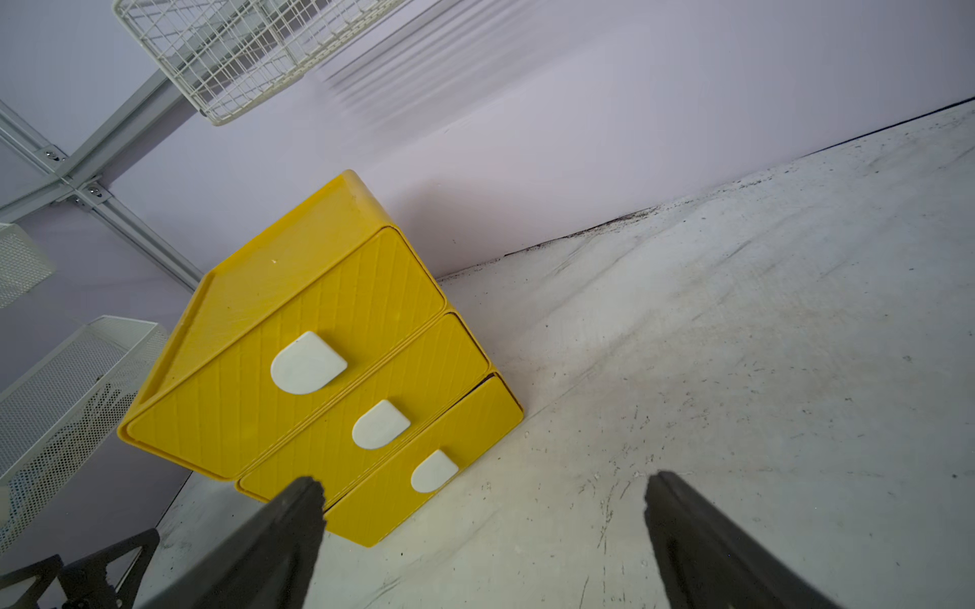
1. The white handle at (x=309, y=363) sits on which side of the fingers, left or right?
Left, judging by the image.
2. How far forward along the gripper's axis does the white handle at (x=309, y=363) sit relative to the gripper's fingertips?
Estimated 0.102 metres.
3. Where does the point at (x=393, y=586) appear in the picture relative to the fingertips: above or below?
The point at (x=393, y=586) appears below the fingertips in the picture.
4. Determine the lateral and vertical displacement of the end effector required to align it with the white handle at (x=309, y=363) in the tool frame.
You'd move 0.104 metres left and 0.036 metres down.
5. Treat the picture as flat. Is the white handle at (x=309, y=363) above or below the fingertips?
In the picture, the white handle at (x=309, y=363) is above the fingertips.
